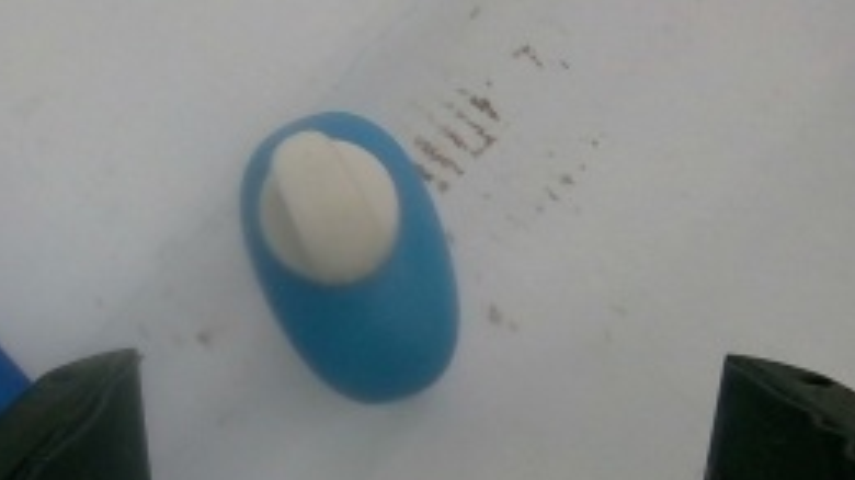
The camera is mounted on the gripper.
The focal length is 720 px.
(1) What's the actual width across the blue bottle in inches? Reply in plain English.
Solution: Probably around 1.9 inches.
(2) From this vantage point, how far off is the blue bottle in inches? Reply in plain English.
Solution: Close to 6.6 inches.
